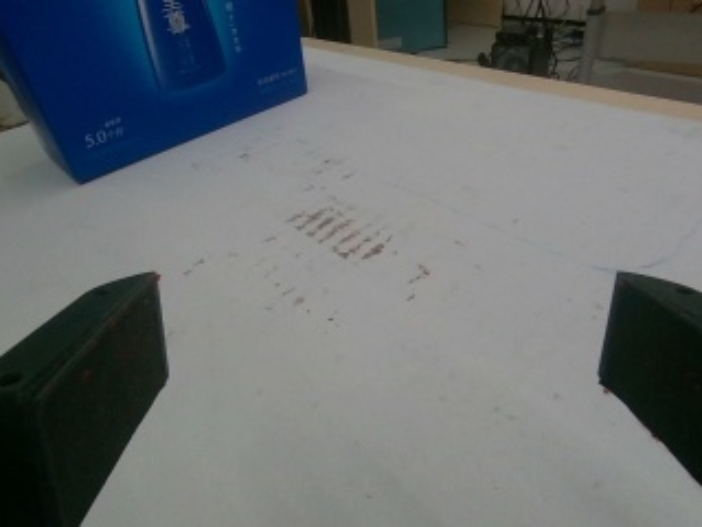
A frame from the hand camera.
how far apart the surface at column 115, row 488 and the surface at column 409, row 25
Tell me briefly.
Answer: Best guess: 98.6 inches.
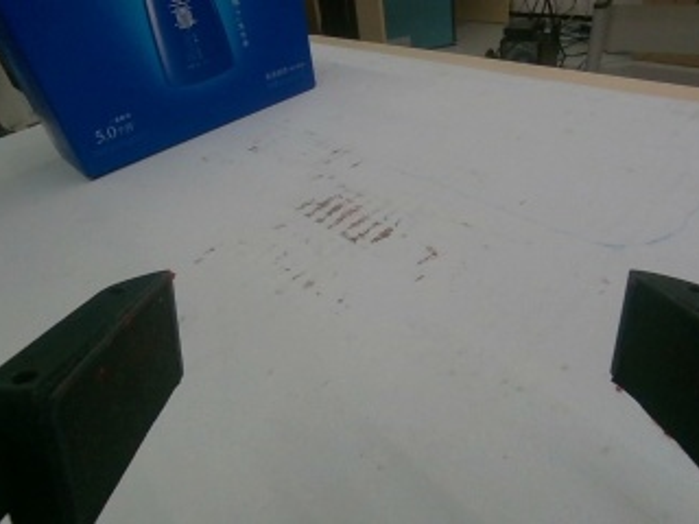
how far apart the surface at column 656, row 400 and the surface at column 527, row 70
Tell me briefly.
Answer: Best guess: 20.1 inches.
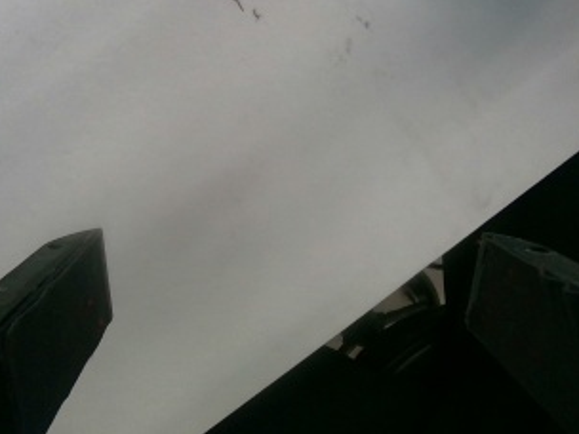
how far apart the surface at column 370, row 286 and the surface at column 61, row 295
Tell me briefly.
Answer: Best guess: 7.6 inches.
